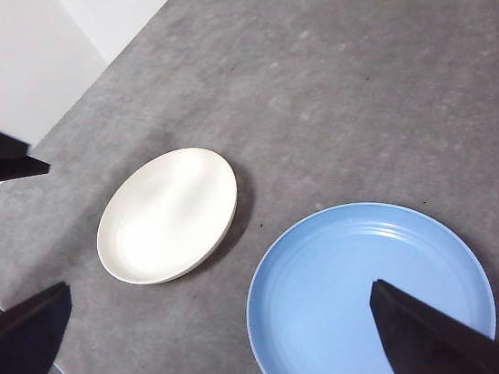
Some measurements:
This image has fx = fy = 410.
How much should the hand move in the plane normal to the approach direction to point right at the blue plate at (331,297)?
It's 10.1 cm right and 15.1 cm down in the gripper's frame.
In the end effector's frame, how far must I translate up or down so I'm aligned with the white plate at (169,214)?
The gripper should go 14.1 cm down.
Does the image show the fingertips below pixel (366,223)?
Yes.
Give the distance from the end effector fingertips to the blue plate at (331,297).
28.0 cm, roughly.
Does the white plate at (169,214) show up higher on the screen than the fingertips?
Yes.
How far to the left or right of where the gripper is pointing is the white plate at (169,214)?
I'd say 6.6 cm left.
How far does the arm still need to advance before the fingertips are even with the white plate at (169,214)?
37.9 cm in the pointing direction.
